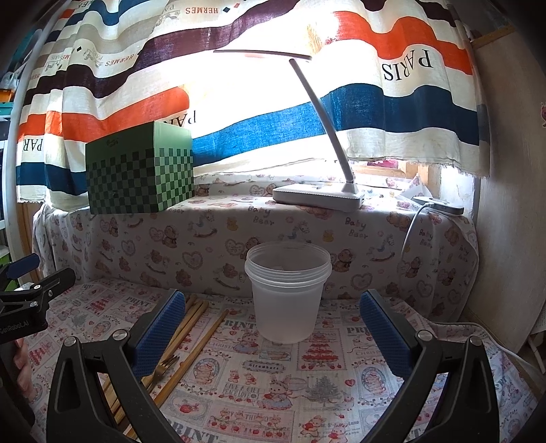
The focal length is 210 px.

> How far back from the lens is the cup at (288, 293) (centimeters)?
19.9 centimetres
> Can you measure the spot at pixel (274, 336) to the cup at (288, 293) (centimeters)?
7.1 centimetres
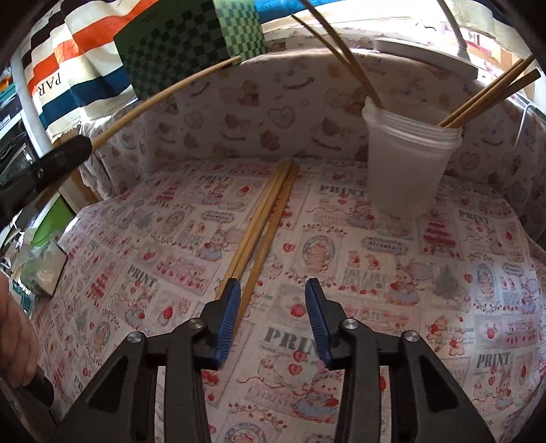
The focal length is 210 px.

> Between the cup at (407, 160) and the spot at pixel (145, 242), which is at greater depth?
the spot at pixel (145, 242)
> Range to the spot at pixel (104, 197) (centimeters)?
48.1 centimetres
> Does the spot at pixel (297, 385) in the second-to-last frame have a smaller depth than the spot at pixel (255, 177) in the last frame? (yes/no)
yes
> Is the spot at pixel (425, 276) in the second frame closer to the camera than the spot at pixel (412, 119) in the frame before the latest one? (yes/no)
yes
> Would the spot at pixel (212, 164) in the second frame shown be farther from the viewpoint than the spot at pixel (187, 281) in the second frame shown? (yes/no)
yes
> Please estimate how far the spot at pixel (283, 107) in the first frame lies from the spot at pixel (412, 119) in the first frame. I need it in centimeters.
22.6 centimetres
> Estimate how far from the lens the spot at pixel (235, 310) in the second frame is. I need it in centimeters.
10.2 centimetres
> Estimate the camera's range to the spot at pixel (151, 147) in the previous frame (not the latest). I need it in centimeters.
23.7 centimetres
